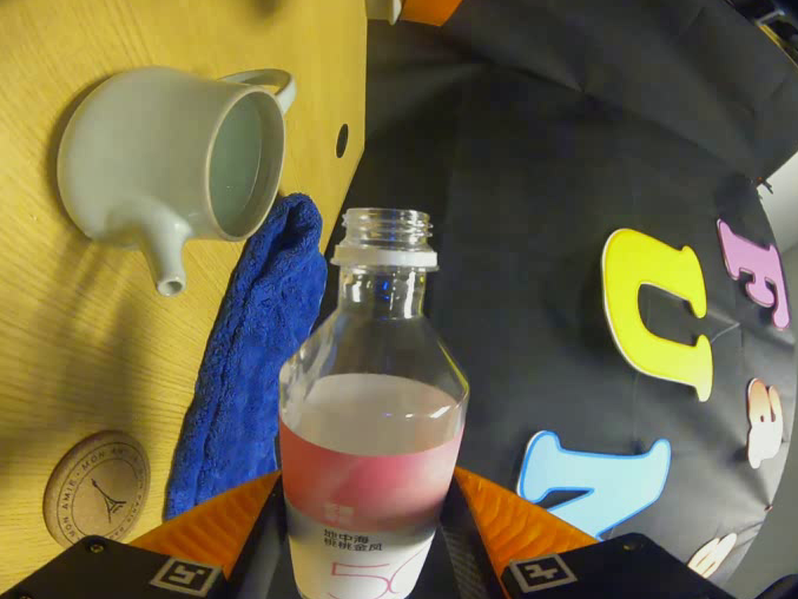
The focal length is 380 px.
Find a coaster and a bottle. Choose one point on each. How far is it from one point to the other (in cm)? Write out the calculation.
Coaster: pixel (99, 480), depth ~ 13.0 cm
Bottle: pixel (371, 377), depth ~ 9.0 cm
Gap in the image plane ~ 14.8 cm
Depth gap = 13.0 - 9.0 = 4.0 cm
Straight-line distance = sqrt(gap in the image plane**2 + depth gap**2) = sqrt(14.8**2 + 4.0**2) = 15.3 cm
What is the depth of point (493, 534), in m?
0.080
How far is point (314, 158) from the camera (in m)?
0.402
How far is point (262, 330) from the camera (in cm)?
28.6
